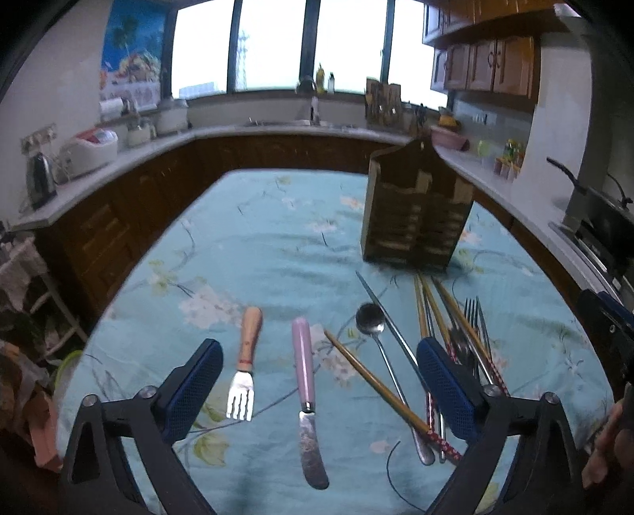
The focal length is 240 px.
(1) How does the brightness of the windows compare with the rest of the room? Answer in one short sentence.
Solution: The windows are very bright and washed out, while the rest of the room is dimmer.
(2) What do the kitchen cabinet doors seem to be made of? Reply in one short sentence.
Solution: They seem to be made of brown wood.
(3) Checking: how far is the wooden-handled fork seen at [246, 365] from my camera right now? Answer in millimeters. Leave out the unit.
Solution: 173
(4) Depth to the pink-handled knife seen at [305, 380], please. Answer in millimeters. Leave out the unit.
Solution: 164
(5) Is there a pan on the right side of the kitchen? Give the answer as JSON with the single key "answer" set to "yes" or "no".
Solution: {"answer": "yes"}
